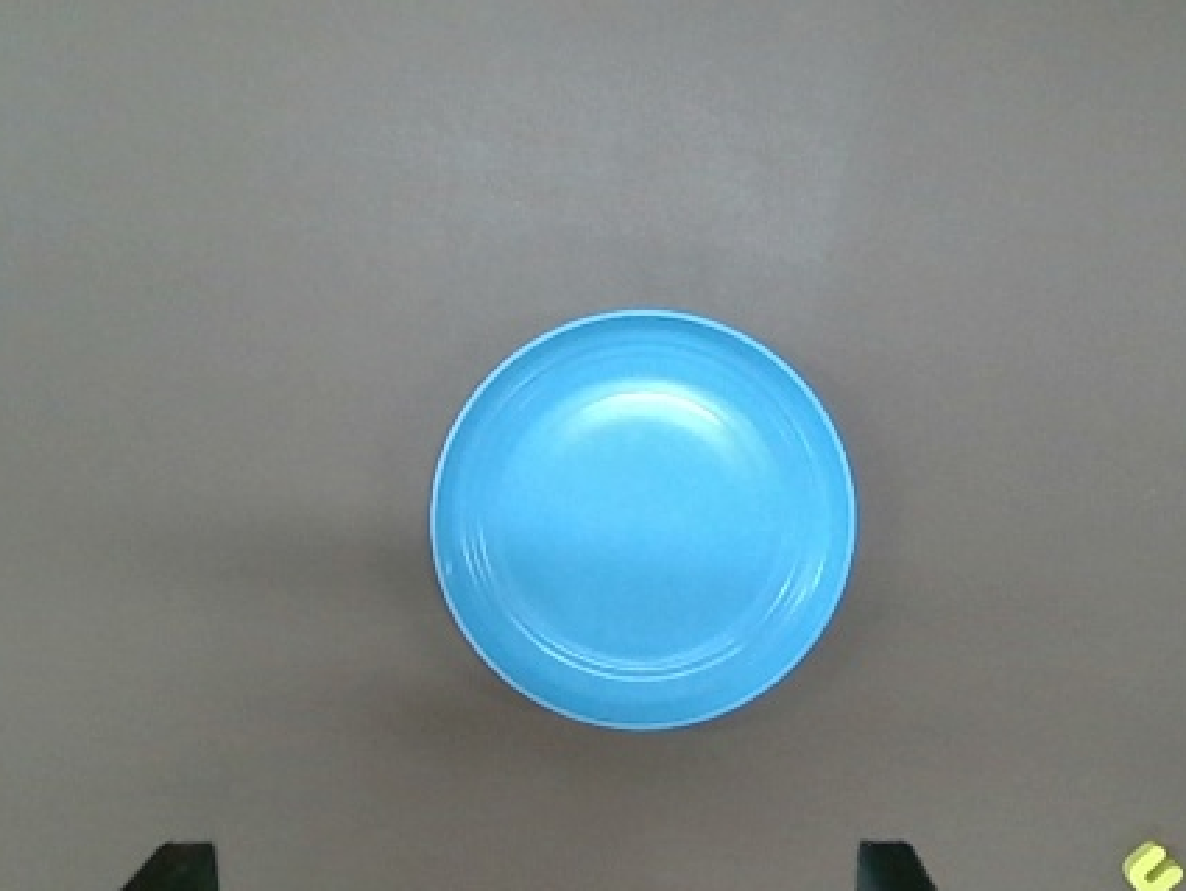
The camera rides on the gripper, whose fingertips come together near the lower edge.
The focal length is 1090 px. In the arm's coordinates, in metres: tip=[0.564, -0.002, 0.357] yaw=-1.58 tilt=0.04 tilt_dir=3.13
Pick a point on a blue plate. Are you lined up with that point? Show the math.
Blue plate: pixel (640, 487)
Going straight down, the gripper lands at: (588, 489)
Offset right in the image ≈ 0.025 m
Offset up in the image ≈ 0.001 m
Image right, in the arm's axes = (cos(yaw), sin(yaw)) = (cos(-1.58), sin(-1.58)) = (-0.009, -1.000)
Image up, in the arm's axes = (-sin(yaw), cos(yaw)) = (1.000, -0.009)
Move = offset right × image right + offset up × image up = 0.025 × (-0.009, -1.000) + 0.001 × (1.000, -0.009) = (0.001, -0.025) m
Target = tip + move = (0.564, -0.002) + (0.001, -0.025) = (0.565, -0.027) m
Distance to move = √(0.001² + (-0.025)²) = 0.025 m
Lined up (within 0.02 m)? 0.025 ≥ 0.02, so no
